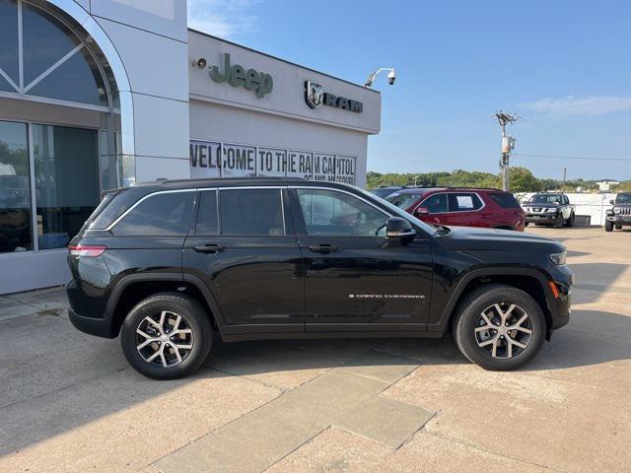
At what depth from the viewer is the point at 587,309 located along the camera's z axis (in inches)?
270

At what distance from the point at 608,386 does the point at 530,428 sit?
122 cm

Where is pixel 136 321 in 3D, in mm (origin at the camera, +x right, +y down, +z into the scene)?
(-1575, 751, 4297)

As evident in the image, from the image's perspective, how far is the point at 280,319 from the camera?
439 cm

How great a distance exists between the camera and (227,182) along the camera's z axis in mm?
4578

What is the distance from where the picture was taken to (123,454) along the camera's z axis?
3.15m

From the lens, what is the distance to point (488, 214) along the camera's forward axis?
34.2ft

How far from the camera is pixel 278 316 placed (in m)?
4.39

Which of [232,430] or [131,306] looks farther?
[131,306]

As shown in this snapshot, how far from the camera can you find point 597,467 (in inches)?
117

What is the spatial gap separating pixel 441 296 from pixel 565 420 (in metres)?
1.36

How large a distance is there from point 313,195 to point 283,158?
8.26 m

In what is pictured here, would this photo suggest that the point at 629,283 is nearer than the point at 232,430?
No

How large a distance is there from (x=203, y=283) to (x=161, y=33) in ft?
18.8

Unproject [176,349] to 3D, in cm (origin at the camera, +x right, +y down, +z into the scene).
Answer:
(-123, 100, 434)

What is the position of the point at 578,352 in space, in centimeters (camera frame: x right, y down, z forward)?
(271, 120, 504)

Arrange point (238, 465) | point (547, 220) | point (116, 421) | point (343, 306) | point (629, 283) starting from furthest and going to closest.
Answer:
point (547, 220) > point (629, 283) > point (343, 306) > point (116, 421) > point (238, 465)

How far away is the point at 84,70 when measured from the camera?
7.92 metres

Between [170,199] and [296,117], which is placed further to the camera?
[296,117]

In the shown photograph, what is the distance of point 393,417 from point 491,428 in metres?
0.69

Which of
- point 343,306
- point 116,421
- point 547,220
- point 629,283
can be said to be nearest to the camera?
point 116,421

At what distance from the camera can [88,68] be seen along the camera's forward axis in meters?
7.95

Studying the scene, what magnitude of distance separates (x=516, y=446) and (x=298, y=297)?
2.05 metres
